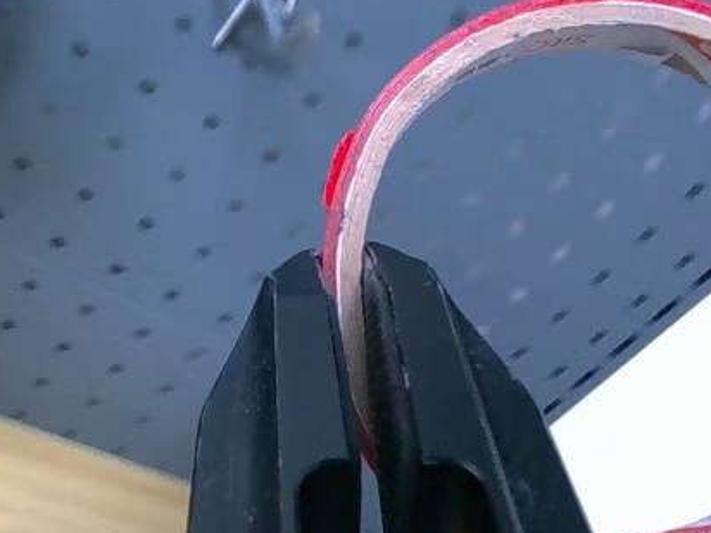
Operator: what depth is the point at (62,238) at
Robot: 24.5 centimeters
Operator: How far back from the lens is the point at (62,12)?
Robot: 19.3 centimeters
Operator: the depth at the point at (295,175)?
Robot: 24.3 centimeters
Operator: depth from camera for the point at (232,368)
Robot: 7.5 centimeters
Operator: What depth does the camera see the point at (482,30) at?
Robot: 9.2 centimeters
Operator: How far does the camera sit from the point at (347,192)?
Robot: 8.9 centimeters
